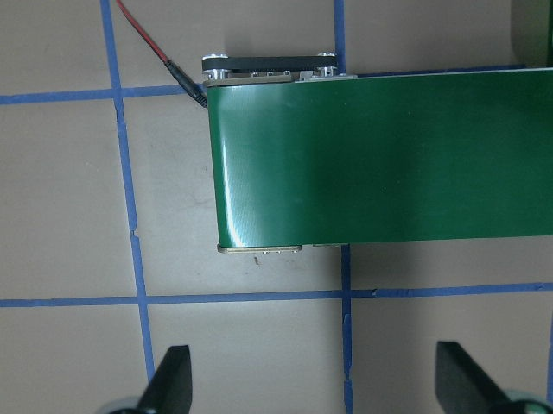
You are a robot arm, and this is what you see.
Vertical misalignment, gripper frame, to the black connector: how much and which way (inches)? Answer: 6.1 inches up.
What forward advance puts the fingertips level with the black connector (inches)? Answer: Approximately 10.9 inches.
Does the end effector need a leftward or rightward shift to align with the black connector? Answer: Left.
